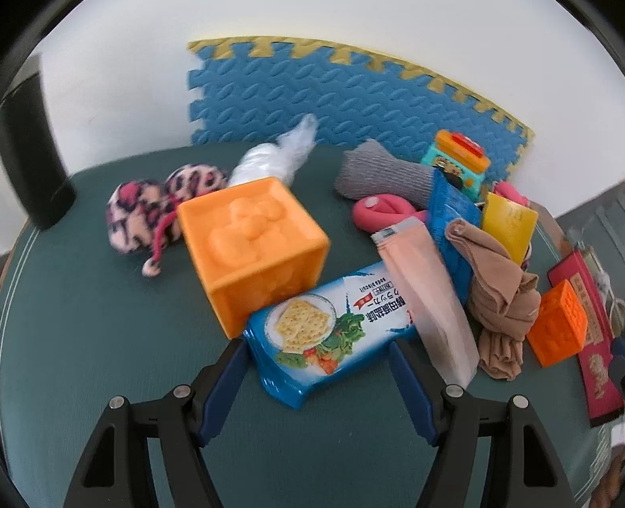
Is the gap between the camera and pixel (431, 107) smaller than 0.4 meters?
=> yes
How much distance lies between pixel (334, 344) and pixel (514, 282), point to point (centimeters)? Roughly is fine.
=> Estimated: 11 centimeters.
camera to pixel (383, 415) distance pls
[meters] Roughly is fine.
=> Roughly 0.11 meters from the viewpoint.
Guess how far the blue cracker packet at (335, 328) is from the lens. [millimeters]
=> About 113 millimeters.
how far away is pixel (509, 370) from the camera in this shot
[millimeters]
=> It's about 121 millimeters away.
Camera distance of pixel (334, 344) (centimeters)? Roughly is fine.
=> 11 centimeters or so.
